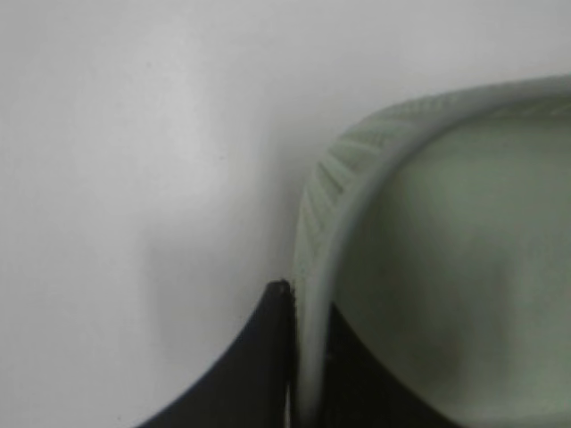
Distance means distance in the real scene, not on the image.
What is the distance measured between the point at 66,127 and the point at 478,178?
0.521ft

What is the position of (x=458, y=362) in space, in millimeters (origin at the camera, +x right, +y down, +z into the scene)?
(67, 63, 172)

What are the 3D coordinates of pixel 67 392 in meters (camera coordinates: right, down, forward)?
(-0.097, 0.086, 0.197)

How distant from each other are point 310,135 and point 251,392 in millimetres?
131

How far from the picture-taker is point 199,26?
0.174m

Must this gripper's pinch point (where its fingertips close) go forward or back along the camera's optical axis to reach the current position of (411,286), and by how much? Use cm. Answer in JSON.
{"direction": "forward", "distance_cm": 4.4}

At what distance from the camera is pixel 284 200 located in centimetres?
19.0

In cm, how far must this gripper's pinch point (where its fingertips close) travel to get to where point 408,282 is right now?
6.1

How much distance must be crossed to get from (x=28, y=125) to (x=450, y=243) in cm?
16.8

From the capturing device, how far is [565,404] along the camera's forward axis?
0.179 metres

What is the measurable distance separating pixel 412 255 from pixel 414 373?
48 millimetres

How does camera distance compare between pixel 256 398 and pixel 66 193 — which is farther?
pixel 66 193

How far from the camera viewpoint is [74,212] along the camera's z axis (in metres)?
0.183

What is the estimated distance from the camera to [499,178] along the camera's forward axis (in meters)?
0.158

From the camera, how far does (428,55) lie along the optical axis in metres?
0.179

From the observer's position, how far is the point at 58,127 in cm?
17.6

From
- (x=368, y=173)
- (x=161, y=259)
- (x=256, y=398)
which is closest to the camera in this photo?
(x=256, y=398)

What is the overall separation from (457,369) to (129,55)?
177mm

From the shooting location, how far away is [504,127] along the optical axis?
0.156 meters

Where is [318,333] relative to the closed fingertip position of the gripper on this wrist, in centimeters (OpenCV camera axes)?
(0.4, -0.8, -3.0)

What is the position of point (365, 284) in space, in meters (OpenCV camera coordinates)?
(0.029, 0.032, 0.162)

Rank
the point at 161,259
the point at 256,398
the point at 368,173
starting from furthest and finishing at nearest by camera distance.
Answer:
the point at 161,259 > the point at 368,173 > the point at 256,398

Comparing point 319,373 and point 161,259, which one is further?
point 161,259

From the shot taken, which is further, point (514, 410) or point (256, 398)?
point (514, 410)

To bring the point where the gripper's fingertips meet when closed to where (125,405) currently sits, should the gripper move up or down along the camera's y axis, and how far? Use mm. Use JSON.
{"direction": "down", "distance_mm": 58}

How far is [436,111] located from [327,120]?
4.4cm

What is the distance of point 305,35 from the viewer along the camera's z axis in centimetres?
17.8
